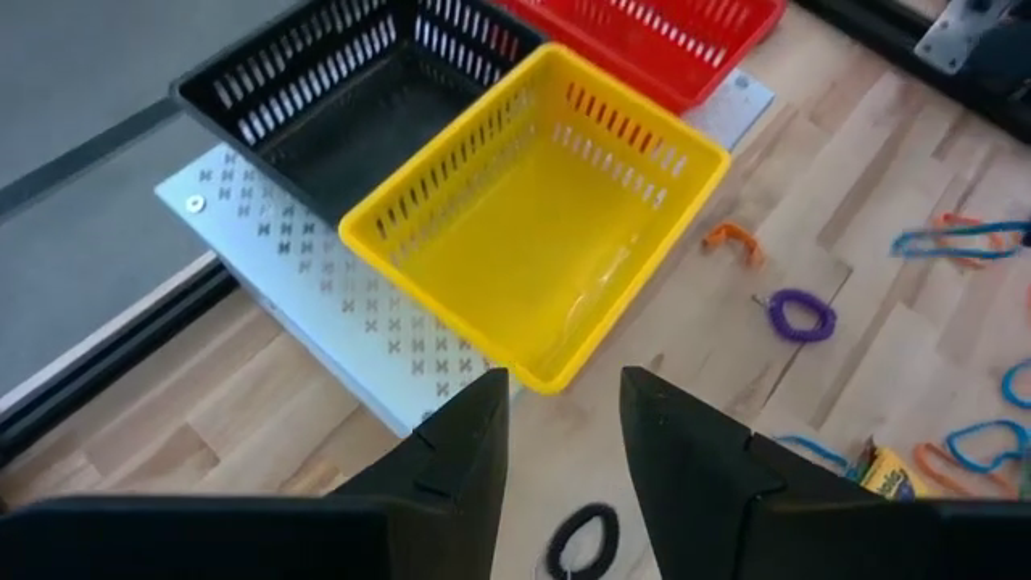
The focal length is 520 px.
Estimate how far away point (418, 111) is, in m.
0.314
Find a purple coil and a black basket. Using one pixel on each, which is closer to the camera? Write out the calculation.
Purple coil: pixel (799, 335), depth ≈ 42.7 cm
Black basket: pixel (331, 94), depth ≈ 30.2 cm
Comparison: 30.2 < 42.7
Closer to the camera: black basket
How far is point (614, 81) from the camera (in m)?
0.260
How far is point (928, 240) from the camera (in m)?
0.486
